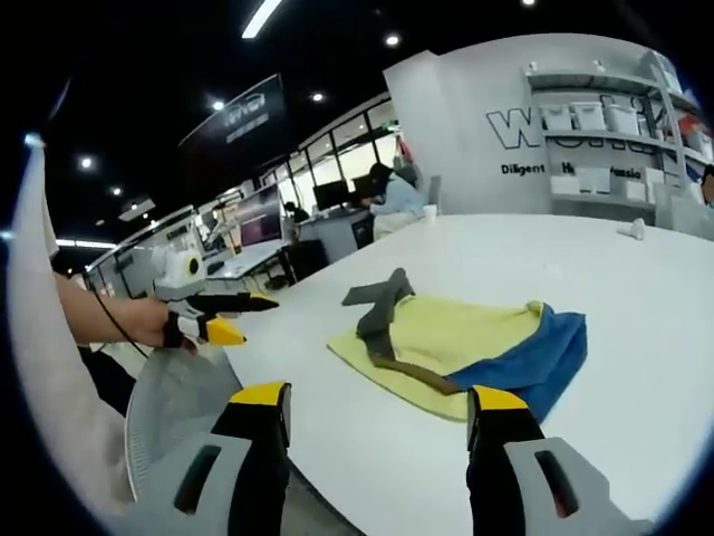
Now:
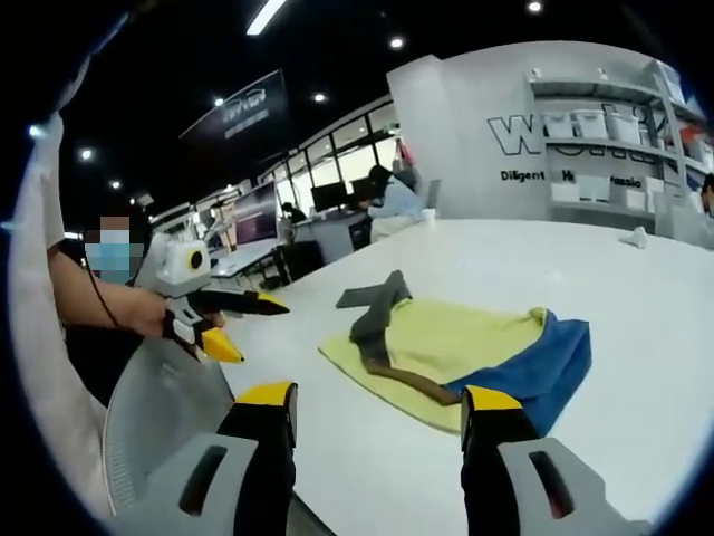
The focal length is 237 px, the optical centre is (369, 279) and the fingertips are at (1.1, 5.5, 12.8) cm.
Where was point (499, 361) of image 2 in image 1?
[497, 353]
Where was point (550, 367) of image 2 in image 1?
[546, 358]
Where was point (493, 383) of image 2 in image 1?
[492, 374]
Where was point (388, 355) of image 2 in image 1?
[393, 349]
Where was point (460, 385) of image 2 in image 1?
[461, 376]
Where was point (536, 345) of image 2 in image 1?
[533, 337]
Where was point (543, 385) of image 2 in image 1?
[540, 375]
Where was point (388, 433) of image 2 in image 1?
[395, 423]
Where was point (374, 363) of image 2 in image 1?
[380, 357]
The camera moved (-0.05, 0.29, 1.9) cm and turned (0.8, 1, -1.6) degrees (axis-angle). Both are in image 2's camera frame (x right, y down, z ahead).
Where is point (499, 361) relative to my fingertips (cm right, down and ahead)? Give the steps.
In image 1: (497, 353)
Lens distortion: too large to triangulate
Estimated depth ≈ 26.2 cm
Right of the camera ≈ 16.9 cm
Down from the camera ≈ 10.7 cm
From the fingertips = (right, down, depth) - fingertips = (16.9, 10.7, 26.2) - (1.1, 5.5, 12.8) = (15.8, 5.2, 13.4) cm
Between the fingers? no
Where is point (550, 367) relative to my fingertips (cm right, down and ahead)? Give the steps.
In image 1: (546, 358)
Lens distortion: too large to triangulate
Estimated depth ≈ 21.4 cm
Right of the camera ≈ 22.4 cm
Down from the camera ≈ 11.0 cm
From the fingertips = (right, down, depth) - fingertips = (22.4, 11.0, 21.4) - (1.1, 5.5, 12.8) = (21.3, 5.5, 8.6) cm
Between the fingers? no
